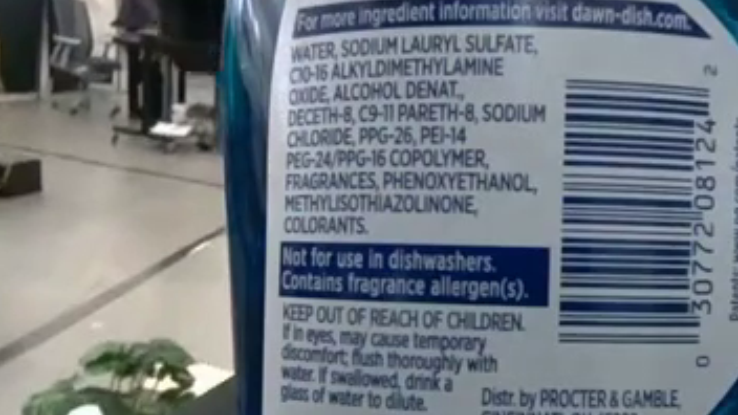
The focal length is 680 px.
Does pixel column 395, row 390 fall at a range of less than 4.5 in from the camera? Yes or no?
Yes
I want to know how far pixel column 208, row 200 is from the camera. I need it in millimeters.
Its depth is about 4810 mm.
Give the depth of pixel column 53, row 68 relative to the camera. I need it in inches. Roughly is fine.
215 in, roughly.
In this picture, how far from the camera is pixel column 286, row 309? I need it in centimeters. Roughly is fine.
Estimated at 7 cm.
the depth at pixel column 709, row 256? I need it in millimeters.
63 mm or so.
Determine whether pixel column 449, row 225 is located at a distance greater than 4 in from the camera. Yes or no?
No
